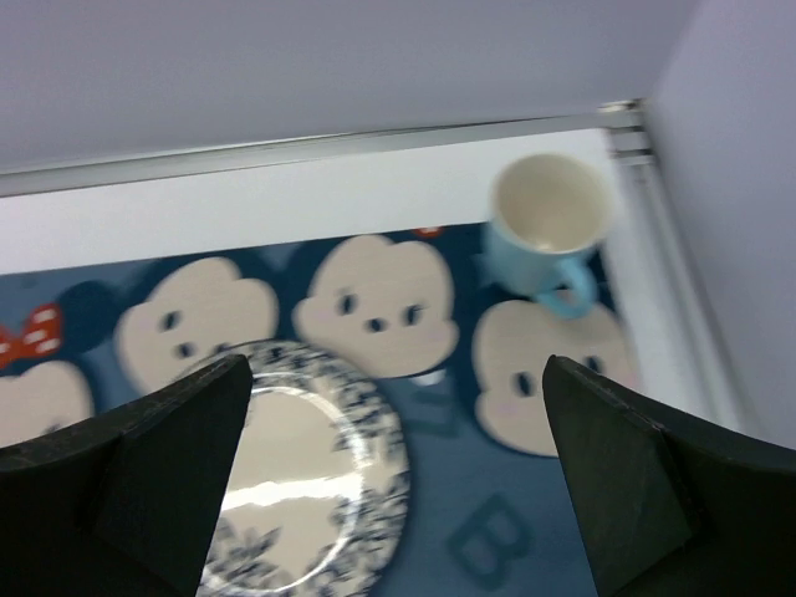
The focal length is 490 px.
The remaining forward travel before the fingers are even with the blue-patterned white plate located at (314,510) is 3.4 centimetres.
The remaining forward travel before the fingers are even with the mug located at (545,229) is 21.7 centimetres.
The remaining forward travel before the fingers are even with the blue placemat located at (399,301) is 19.1 centimetres.
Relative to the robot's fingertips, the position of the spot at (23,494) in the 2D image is lower.
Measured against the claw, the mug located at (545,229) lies right.
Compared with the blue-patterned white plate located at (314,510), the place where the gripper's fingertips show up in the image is higher.
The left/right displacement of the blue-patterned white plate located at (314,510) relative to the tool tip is 5.9 centimetres left.
